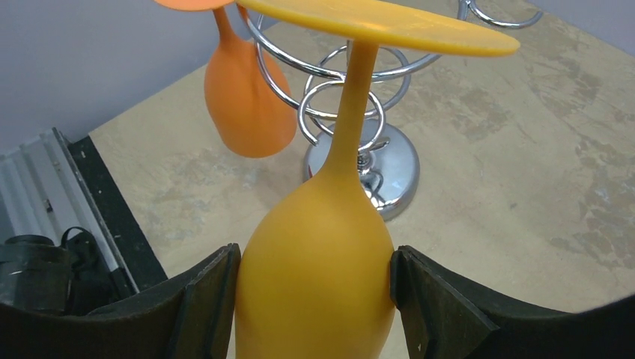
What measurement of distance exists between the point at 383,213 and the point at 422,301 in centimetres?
28.8

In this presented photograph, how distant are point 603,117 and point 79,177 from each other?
728 millimetres

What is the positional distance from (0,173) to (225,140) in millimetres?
388

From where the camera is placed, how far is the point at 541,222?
1.232 feet

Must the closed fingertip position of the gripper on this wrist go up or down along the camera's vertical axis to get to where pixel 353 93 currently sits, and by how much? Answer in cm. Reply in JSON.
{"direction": "up", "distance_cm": 5.3}

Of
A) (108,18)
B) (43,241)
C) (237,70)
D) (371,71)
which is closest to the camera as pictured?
(371,71)

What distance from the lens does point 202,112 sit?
487mm

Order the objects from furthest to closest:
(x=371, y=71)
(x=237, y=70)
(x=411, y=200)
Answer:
(x=411, y=200) > (x=237, y=70) > (x=371, y=71)

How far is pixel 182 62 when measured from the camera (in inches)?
20.99

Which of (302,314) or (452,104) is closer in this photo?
(302,314)

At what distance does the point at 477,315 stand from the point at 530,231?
1.219ft

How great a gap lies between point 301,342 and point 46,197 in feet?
1.611

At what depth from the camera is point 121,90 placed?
0.502 meters

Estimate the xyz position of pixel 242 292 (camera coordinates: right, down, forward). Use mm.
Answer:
(-29, 40, 119)

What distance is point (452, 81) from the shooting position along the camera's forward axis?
48.0 centimetres

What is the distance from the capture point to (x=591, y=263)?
13.82 inches

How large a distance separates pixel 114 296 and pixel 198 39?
0.398m

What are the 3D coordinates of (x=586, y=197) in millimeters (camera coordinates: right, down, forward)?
(316, 16, 385)

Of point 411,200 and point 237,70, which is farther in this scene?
point 411,200

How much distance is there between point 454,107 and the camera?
45.8cm

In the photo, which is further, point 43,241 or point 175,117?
point 175,117

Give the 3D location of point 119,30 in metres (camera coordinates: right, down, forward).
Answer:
(-0.284, -0.214, 0.447)

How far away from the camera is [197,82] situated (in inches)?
20.33

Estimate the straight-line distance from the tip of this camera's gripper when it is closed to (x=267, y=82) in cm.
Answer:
14.4

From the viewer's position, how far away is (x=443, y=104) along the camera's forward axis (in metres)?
0.462

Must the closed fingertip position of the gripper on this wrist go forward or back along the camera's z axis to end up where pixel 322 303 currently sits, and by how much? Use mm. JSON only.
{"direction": "back", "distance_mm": 40}

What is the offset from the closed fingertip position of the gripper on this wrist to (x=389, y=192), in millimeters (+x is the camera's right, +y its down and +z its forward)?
(80, -16, 239)
